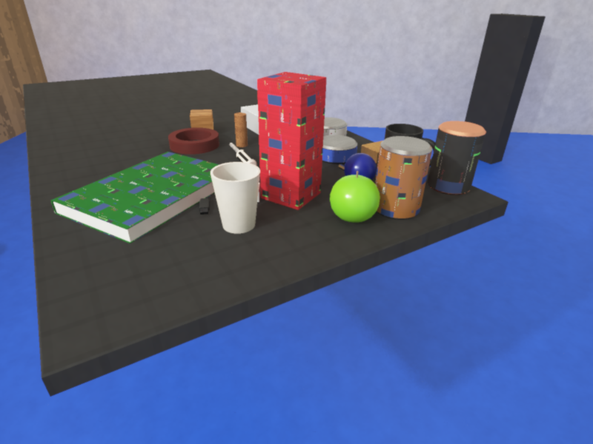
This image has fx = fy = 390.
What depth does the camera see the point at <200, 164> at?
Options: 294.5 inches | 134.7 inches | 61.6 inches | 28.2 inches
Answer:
28.2 inches
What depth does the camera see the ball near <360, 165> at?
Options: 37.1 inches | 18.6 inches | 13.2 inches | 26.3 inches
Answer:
26.3 inches
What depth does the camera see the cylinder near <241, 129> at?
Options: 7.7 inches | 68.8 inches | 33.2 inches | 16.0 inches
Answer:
33.2 inches
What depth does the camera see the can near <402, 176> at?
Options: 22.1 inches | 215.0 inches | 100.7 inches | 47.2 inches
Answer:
22.1 inches
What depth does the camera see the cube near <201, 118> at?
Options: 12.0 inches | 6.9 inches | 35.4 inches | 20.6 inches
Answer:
35.4 inches
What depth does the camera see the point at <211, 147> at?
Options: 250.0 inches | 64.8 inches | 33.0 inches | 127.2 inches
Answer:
33.0 inches
